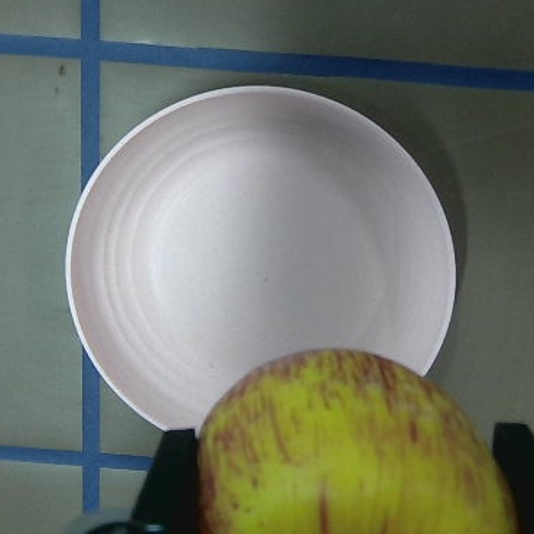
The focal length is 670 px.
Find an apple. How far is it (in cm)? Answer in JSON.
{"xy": [336, 456], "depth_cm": 11.7}
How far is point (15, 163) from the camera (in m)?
0.358
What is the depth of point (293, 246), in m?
0.360
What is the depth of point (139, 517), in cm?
11.7
